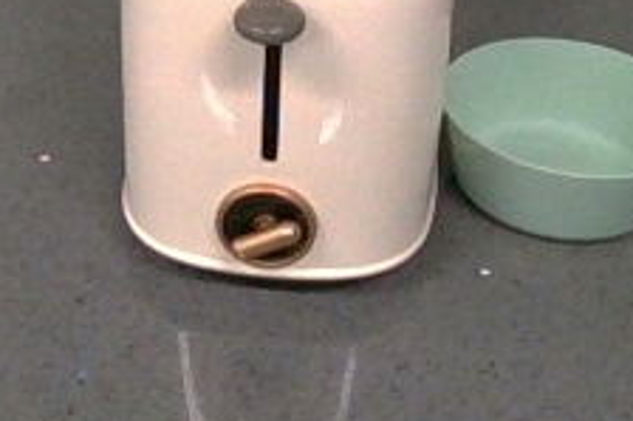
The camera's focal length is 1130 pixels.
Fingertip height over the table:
9 inches
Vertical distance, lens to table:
12 inches
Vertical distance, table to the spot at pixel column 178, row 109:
4 inches
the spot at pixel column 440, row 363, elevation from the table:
0 inches
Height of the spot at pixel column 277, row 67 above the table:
5 inches
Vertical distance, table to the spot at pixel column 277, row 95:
4 inches
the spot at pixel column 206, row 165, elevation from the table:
3 inches
